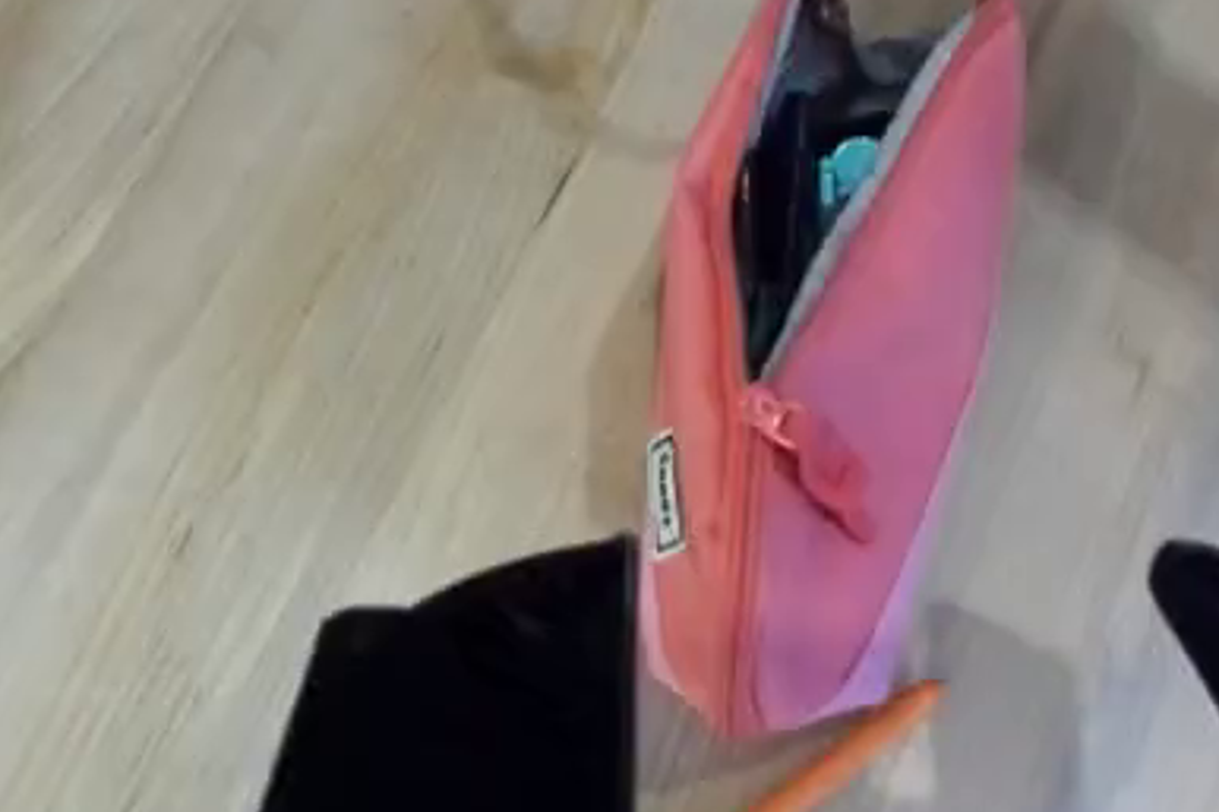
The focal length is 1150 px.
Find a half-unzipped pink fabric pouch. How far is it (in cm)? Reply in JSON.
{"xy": [854, 371], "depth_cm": 31.5}
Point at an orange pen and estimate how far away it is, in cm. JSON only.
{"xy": [803, 788], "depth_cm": 35.2}
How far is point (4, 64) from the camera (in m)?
0.420
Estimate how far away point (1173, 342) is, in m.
0.394
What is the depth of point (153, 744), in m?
0.361
